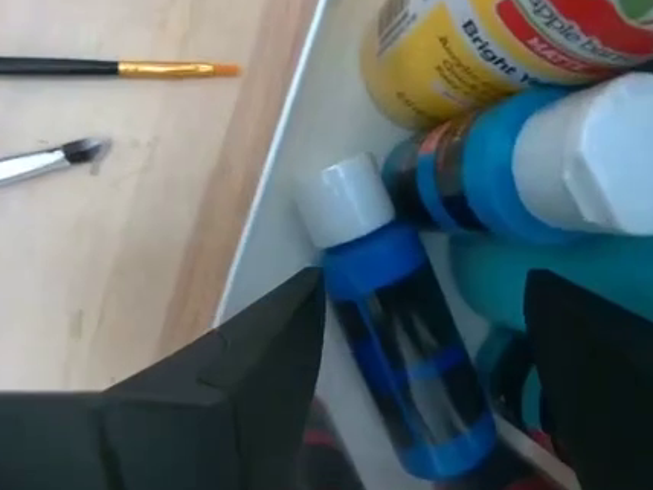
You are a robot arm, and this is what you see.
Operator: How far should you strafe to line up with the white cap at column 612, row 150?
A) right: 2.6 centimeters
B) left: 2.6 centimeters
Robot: A
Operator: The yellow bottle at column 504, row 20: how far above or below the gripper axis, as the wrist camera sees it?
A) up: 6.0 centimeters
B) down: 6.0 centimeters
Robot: A
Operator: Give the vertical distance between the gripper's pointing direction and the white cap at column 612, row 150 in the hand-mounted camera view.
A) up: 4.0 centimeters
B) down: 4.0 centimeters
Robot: A
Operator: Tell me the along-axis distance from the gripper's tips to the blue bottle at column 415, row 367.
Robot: 2.0 centimeters
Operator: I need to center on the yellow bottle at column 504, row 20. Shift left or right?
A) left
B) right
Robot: B
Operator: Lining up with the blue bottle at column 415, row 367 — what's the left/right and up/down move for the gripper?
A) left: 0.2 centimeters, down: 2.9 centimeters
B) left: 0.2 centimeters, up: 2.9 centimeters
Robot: A
